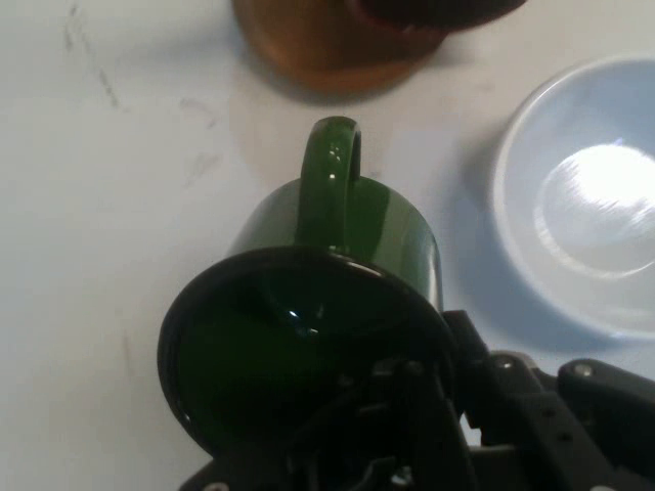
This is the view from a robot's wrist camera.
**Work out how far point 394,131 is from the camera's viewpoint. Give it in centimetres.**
I'd estimate 37.7 cm.

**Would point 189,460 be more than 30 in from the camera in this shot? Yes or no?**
No

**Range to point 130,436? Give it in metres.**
It's 0.400 m away.

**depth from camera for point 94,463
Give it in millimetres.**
Roughly 402 mm.

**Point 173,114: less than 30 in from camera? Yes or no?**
Yes

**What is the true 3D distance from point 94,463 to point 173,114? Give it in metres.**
I get 0.231 m.

